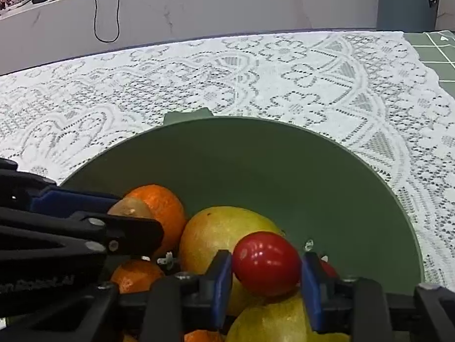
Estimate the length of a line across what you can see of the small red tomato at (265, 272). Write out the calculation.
Physical span ≈ 2.6 cm
Edge pixels: (264, 296), (268, 232)
Apparent span = √((268 - 264)² + (296 - 232)²) = 64 px
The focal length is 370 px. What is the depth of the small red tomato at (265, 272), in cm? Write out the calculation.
Depth = focal length × physical span / apparent span = 370 × 2.6 / 64 = 15.0 cm
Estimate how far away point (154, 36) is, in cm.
149.7
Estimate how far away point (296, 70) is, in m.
0.43
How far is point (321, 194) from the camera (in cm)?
21.6
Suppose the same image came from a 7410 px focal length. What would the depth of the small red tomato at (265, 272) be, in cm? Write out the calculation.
Depth = focal length × physical span / apparent span = 7410 × 2.6 / 64 = 301.0 cm
